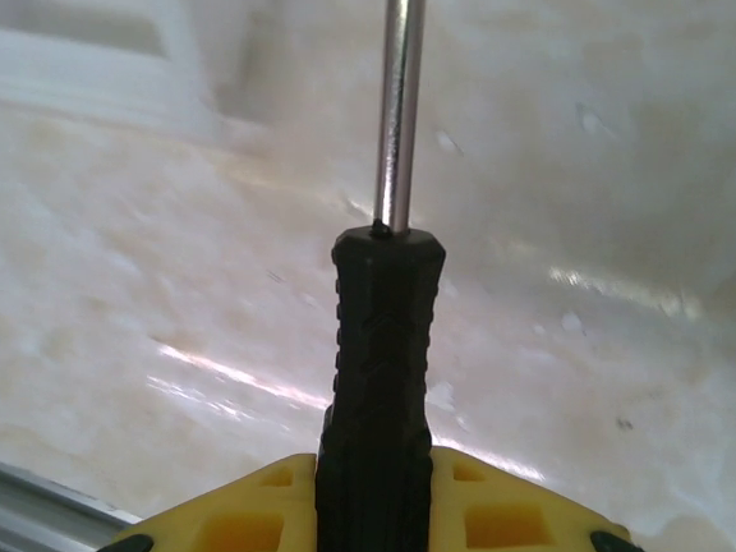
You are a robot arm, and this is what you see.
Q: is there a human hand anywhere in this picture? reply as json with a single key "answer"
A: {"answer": "no"}
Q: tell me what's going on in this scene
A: two yellow gripper fingers are closed around a black textured handle with a shiny metal shaft sticking out of it, which looks like a screwdriver. behind it is a pale, glossy, marble-patterned surface with bright streaks of reflected light. there's a blurry white object in the top left corner and a greyish strip in the bottom left.
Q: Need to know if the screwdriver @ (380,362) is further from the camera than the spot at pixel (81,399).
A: no
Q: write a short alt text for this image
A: a yellow gripper holding a black-handled screwdriver over a shiny marbled surface.
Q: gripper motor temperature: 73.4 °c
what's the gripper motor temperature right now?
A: the gripper motor is at 73.4 °c.
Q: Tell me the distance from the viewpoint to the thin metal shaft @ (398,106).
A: around 7.1 centimeters
